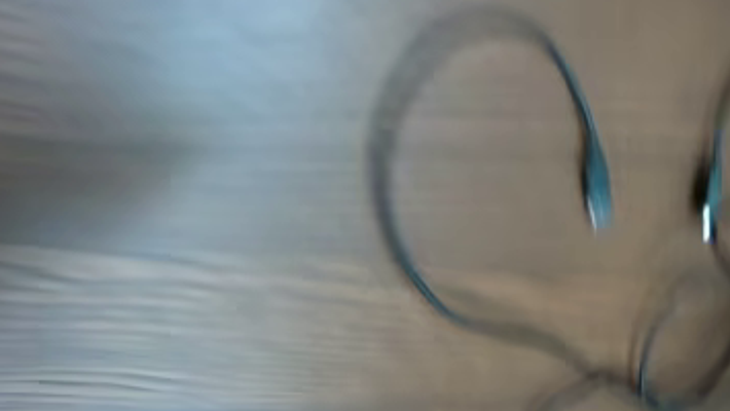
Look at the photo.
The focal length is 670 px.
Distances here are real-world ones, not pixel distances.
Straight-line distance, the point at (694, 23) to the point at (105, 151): 0.328 m.
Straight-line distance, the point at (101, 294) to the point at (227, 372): 0.066 m.
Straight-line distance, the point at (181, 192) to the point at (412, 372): 0.154 m.
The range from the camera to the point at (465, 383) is 0.369 m.
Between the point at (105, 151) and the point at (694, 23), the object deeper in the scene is the point at (694, 23).
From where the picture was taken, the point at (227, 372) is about 0.309 m away.
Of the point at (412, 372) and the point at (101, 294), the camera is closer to the point at (101, 294).
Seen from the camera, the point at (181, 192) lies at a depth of 0.284 m.
